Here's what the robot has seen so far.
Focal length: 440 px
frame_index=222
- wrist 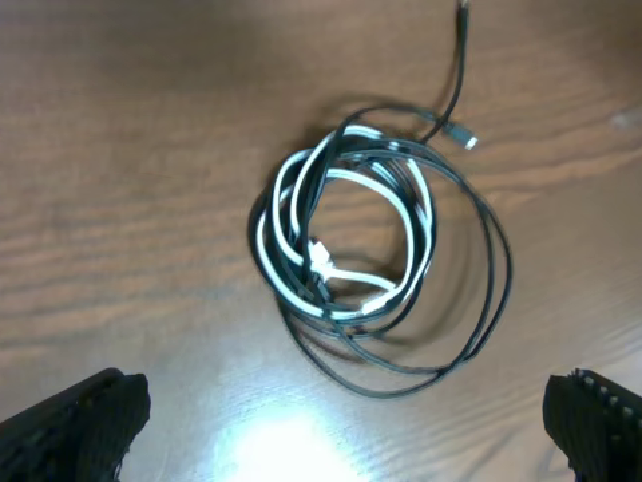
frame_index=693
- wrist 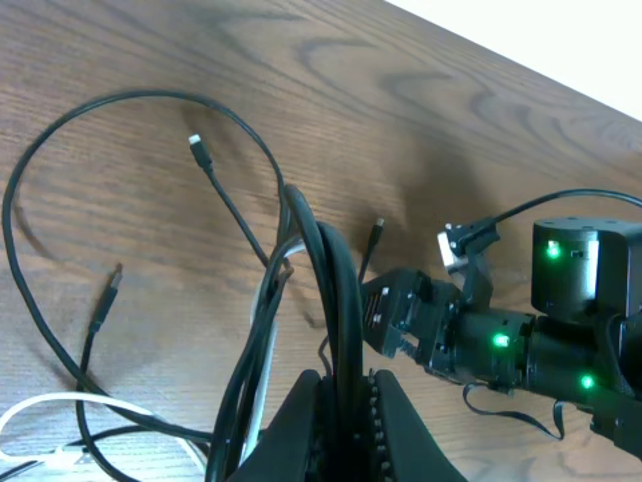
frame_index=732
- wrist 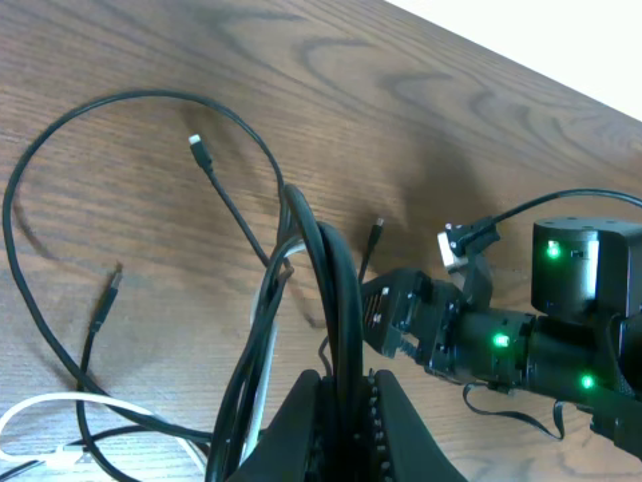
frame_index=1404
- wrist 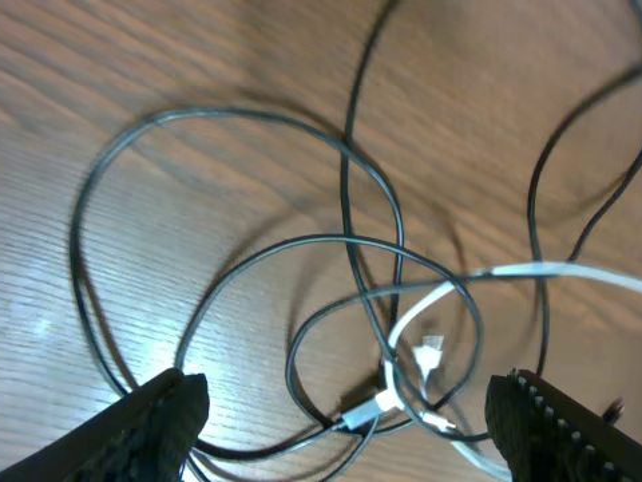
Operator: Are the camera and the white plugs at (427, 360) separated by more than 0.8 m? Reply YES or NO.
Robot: NO
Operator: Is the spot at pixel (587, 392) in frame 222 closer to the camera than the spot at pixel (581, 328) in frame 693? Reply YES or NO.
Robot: YES
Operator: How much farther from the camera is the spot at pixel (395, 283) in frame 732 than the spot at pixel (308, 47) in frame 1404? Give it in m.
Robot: 0.078 m
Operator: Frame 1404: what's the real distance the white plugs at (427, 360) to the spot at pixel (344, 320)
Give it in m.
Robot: 0.076 m
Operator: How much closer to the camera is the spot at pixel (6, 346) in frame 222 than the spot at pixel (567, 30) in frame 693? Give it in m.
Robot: 0.271 m
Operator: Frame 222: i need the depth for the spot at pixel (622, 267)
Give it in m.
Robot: 0.383 m
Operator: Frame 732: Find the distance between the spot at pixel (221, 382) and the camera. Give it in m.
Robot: 0.371 m
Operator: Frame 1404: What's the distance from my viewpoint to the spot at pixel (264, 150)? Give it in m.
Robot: 0.254 m
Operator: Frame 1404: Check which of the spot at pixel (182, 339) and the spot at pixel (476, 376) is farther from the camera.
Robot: the spot at pixel (476, 376)
